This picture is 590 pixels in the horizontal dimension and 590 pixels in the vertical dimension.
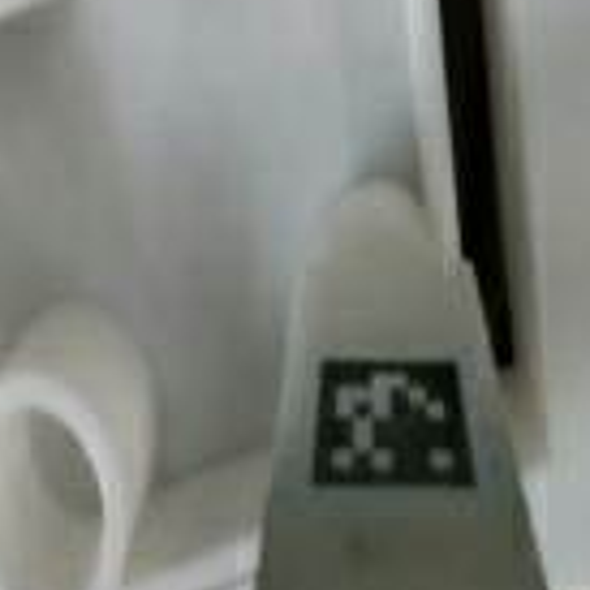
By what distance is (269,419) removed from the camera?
0.155 m

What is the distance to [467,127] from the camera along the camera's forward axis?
0.143 metres

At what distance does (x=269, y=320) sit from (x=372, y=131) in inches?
1.29

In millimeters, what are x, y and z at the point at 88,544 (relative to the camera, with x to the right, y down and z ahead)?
(-44, 30, 148)

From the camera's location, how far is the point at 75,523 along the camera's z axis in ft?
0.497

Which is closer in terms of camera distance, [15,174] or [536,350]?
[536,350]

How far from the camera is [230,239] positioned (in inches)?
5.90

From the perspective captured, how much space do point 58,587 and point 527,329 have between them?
0.099m

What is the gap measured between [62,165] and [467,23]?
0.285 ft

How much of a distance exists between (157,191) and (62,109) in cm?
2.1

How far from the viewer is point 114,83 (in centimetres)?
14.6

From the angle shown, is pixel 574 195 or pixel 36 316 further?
pixel 36 316

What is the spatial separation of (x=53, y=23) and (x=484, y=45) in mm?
88

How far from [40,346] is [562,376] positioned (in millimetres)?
101

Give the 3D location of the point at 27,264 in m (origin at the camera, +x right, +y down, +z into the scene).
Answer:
(-0.058, -0.004, 0.153)

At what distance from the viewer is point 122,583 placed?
0.453ft

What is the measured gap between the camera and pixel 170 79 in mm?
145

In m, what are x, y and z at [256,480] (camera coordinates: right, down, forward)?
(-0.008, 0.023, 0.149)

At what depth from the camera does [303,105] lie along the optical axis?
144mm

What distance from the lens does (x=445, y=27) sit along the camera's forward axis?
13.9cm
